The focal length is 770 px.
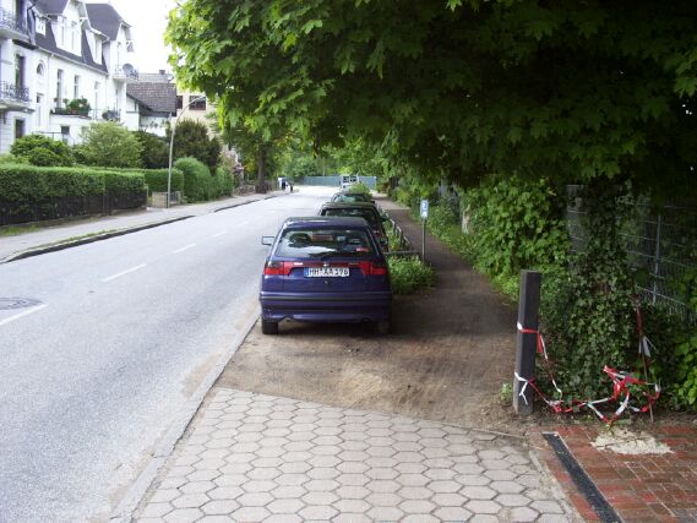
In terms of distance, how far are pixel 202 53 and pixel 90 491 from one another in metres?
3.47

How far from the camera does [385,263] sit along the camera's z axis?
970cm

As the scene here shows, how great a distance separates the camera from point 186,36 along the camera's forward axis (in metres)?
6.75

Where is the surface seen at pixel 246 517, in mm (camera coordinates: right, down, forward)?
(-582, 1468, 4445)

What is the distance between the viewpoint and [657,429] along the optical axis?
6.03 m

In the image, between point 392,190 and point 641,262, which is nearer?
point 641,262

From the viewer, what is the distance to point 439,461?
541cm

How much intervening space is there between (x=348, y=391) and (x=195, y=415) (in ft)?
4.99

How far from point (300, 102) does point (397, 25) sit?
927 millimetres

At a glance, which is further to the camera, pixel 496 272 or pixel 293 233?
pixel 496 272

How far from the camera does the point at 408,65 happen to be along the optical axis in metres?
6.24

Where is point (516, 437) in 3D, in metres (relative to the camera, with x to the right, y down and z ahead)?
(1.30, 1.36, 5.95)

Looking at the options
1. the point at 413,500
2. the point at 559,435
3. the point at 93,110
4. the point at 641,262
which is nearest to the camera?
the point at 413,500

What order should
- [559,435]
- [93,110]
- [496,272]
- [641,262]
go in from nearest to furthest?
[559,435] < [641,262] < [496,272] < [93,110]

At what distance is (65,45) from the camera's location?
5119 cm

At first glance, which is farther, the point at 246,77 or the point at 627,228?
the point at 627,228

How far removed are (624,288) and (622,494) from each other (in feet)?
7.44

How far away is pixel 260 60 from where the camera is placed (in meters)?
6.19

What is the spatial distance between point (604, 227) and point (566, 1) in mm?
1990

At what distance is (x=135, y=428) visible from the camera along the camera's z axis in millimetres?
6251

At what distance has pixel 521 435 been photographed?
5.99 m

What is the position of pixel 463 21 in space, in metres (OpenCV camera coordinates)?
(0.95, -1.97, 6.33)

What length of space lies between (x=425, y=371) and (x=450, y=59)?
327 cm
